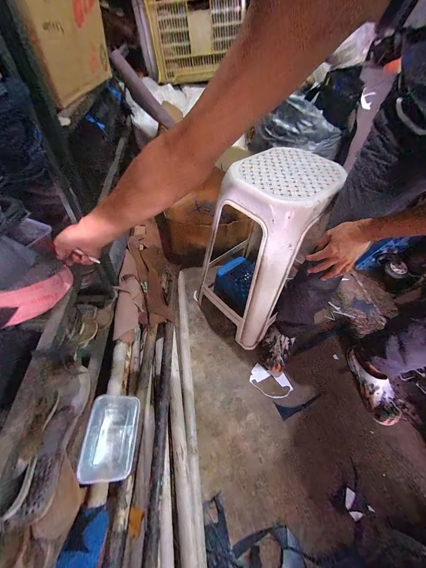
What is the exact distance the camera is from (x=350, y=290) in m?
1.129

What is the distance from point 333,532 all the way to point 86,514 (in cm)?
65.4

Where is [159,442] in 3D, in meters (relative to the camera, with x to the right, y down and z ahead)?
(-0.140, 0.415, 0.562)

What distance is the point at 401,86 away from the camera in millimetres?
399

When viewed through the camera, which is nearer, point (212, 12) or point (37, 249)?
point (37, 249)

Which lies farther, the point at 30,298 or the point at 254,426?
the point at 254,426

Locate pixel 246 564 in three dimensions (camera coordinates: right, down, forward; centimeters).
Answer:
(8.3, 70.6, 54.1)

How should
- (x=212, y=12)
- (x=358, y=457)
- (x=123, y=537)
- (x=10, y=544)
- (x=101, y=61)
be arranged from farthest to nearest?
(x=212, y=12) > (x=358, y=457) > (x=101, y=61) > (x=123, y=537) > (x=10, y=544)

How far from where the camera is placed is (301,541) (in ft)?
1.888

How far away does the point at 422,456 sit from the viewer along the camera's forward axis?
72.0 cm

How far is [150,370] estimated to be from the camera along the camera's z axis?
0.698m

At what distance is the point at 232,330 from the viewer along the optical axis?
3.078 ft

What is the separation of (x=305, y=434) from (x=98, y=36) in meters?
1.342

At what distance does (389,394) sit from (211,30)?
1742 millimetres

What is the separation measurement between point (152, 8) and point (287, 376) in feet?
5.667

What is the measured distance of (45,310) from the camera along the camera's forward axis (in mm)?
432

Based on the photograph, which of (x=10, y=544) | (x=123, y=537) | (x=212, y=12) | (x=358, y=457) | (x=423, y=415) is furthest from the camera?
(x=212, y=12)

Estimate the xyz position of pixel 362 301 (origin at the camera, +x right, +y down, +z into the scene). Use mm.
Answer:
(750, 88, 1078)

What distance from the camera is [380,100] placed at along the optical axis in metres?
1.069

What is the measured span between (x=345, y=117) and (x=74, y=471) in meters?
1.583

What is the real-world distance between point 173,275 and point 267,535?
2.823ft

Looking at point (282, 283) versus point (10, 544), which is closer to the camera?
point (10, 544)

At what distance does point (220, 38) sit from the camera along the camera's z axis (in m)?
1.050
